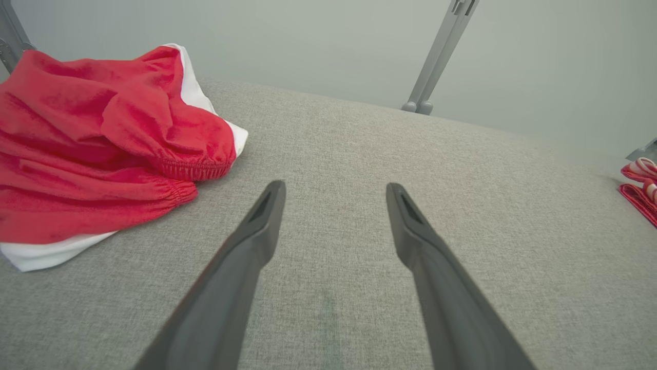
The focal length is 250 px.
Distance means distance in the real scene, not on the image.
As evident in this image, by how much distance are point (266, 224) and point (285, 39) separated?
1.945ft

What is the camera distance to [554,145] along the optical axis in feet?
1.376

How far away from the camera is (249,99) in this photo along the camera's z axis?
31.5cm

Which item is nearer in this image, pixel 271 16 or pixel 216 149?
pixel 216 149

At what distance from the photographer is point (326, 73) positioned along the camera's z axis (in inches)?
24.65

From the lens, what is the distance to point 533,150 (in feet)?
1.233

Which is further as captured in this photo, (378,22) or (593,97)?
(593,97)

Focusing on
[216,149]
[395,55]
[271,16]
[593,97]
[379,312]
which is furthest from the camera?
[593,97]

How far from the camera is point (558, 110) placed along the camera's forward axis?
731mm

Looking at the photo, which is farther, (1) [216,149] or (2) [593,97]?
(2) [593,97]

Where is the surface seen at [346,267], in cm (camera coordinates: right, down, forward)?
(1.5, 6.5, 18.1)

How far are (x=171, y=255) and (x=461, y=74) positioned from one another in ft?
2.447

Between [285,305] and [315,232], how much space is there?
5.7cm

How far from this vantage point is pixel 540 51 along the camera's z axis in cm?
60.8

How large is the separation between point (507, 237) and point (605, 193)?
0.239 meters

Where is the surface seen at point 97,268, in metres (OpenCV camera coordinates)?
(-0.144, 0.057, 0.152)

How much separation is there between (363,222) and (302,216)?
0.168 ft

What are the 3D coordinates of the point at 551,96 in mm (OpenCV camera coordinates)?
(654, -235, 698)

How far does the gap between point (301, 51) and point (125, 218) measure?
538 millimetres

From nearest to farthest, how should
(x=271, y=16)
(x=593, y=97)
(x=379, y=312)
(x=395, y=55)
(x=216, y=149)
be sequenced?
(x=379, y=312) → (x=216, y=149) → (x=271, y=16) → (x=395, y=55) → (x=593, y=97)

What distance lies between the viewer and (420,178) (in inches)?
10.30

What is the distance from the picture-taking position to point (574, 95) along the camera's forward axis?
27.37 inches

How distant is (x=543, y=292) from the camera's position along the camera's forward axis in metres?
0.195
